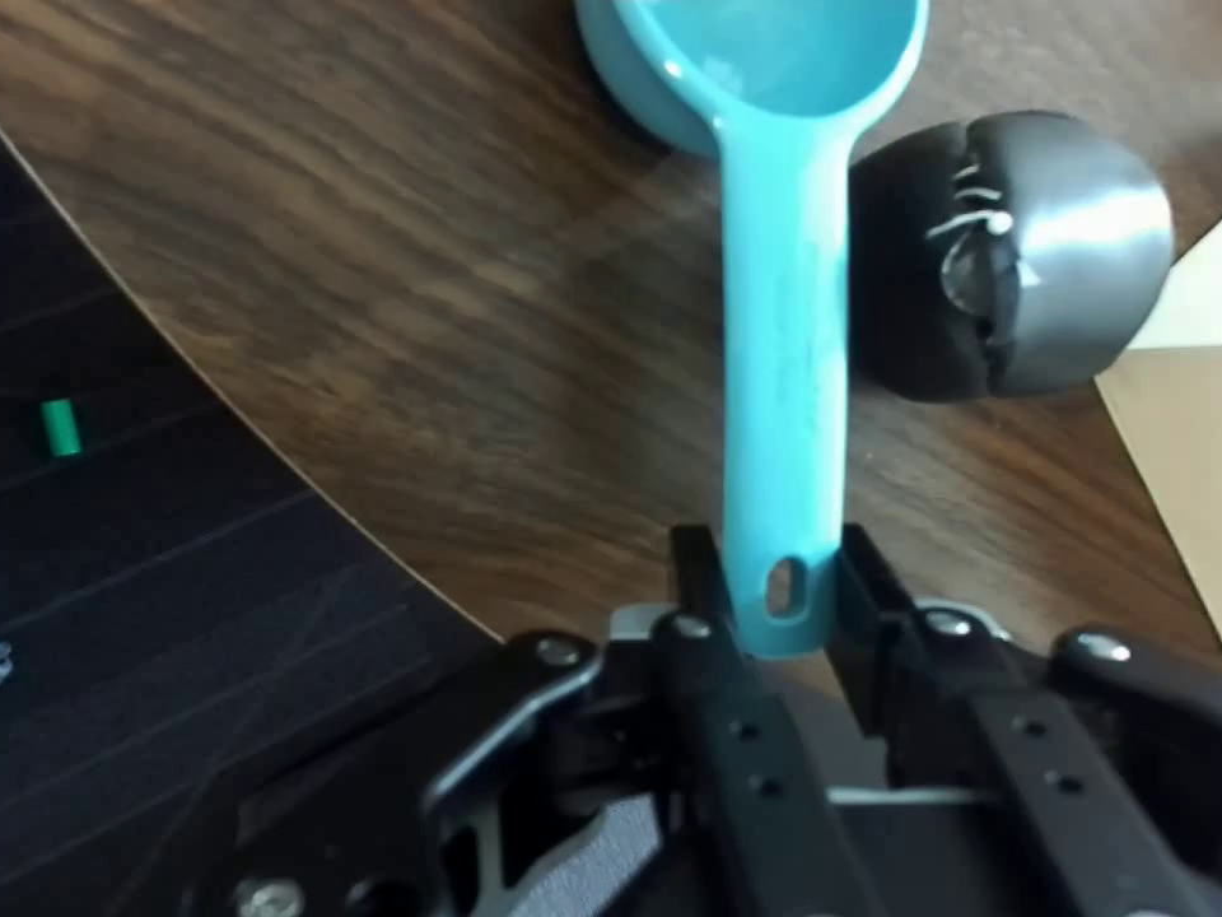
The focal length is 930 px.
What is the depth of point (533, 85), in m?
0.172
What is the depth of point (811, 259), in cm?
14.6
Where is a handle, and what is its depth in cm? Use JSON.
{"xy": [783, 161], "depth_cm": 14.4}
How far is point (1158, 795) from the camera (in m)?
0.114
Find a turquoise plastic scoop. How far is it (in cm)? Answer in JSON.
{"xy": [755, 80], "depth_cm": 16.0}
